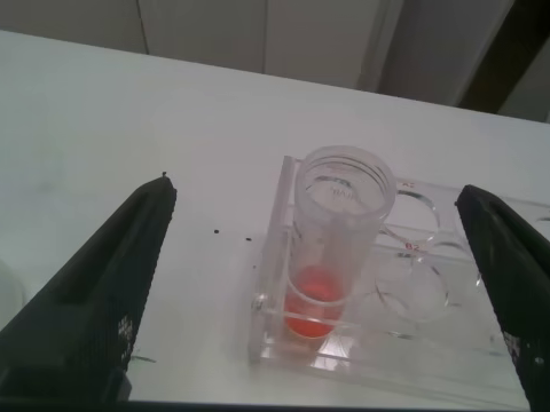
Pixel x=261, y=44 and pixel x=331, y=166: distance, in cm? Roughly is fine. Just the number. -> 111
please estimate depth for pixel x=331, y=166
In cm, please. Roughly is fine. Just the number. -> 12
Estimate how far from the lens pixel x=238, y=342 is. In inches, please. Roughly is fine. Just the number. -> 8
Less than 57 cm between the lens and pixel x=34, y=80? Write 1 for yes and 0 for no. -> 1
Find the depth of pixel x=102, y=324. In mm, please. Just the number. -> 78
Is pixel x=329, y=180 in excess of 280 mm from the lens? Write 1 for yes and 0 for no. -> 0
